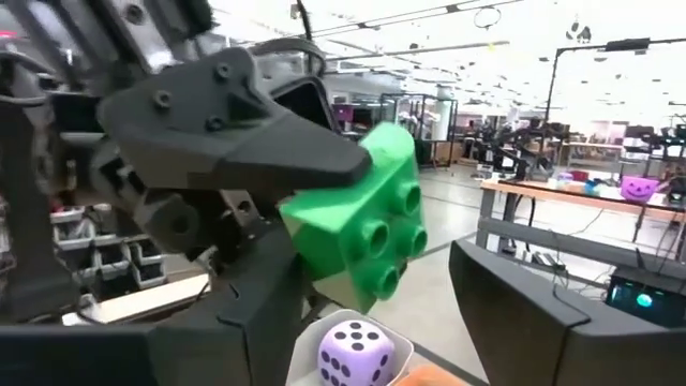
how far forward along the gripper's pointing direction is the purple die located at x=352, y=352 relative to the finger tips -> About 25.6 cm.
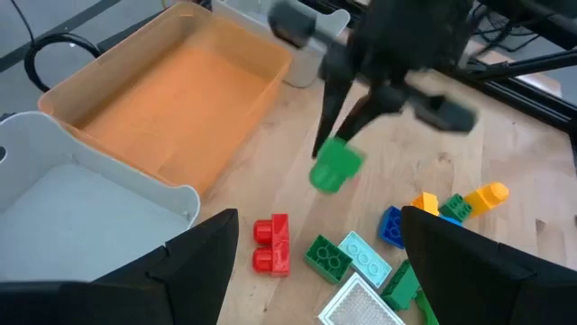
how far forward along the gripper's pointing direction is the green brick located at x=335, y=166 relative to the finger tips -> About 13.2 cm.
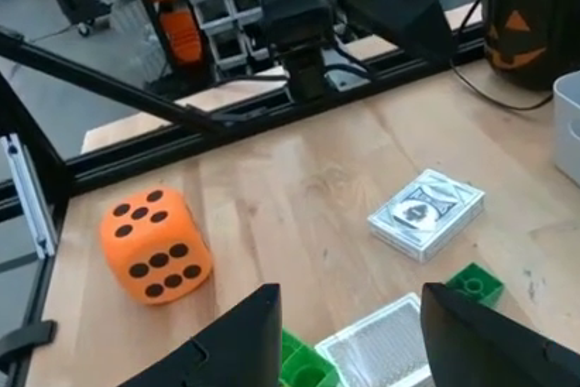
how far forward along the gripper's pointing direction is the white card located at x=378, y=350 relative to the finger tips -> About 17.9 cm.
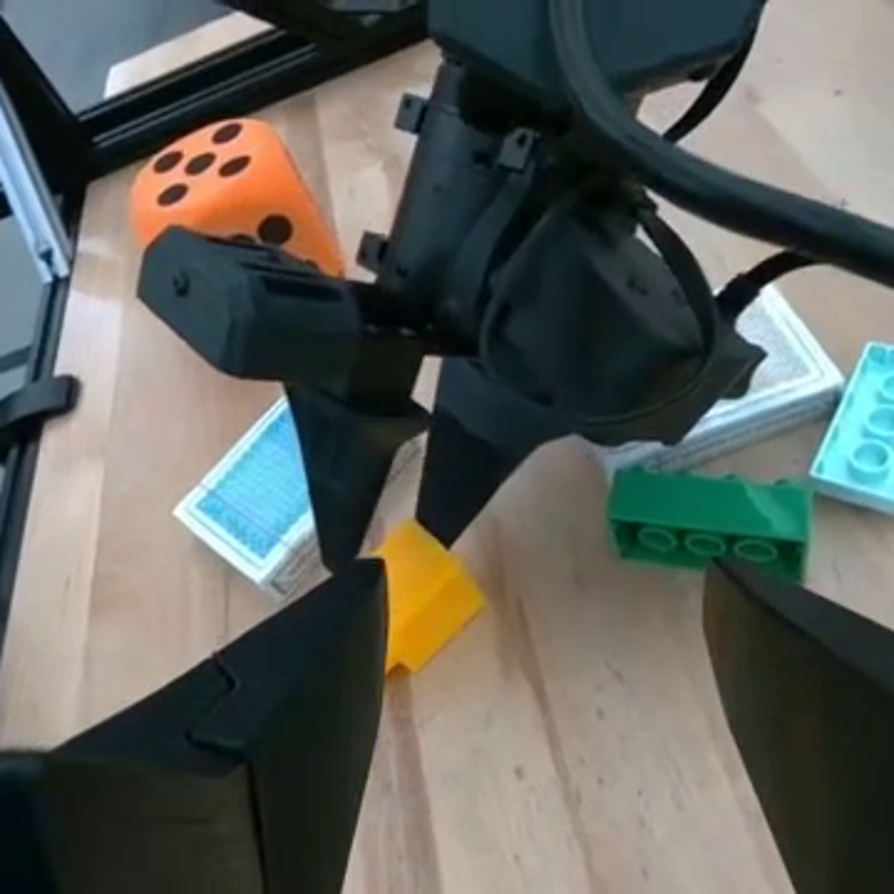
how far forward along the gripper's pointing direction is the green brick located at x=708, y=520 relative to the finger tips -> About 13.7 cm.
